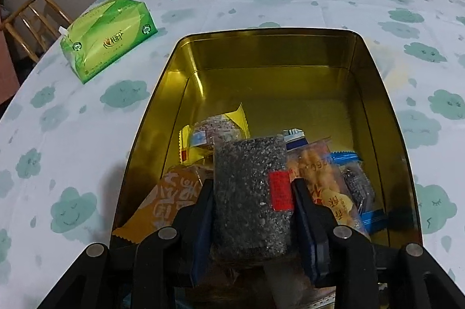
Tell me if the stiff-looking dark seed bar is wider than 2.8 in.
Answer: No
Is the gold tin nearer to the camera than the stiff-looking dark seed bar, or the other way round?
Answer: The stiff-looking dark seed bar
